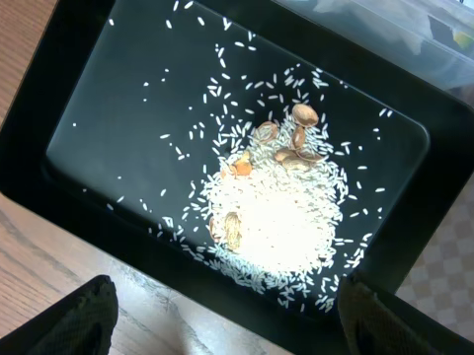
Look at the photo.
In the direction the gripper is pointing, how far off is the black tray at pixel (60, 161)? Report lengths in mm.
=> 156 millimeters
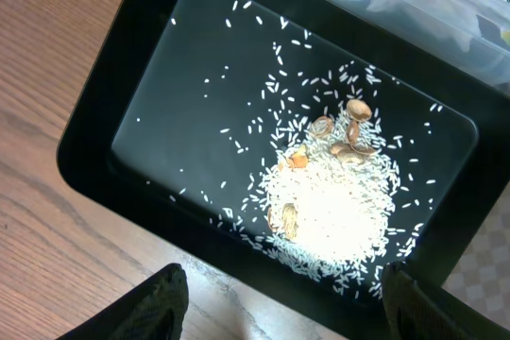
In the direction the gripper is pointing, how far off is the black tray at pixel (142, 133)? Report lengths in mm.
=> 160 millimeters
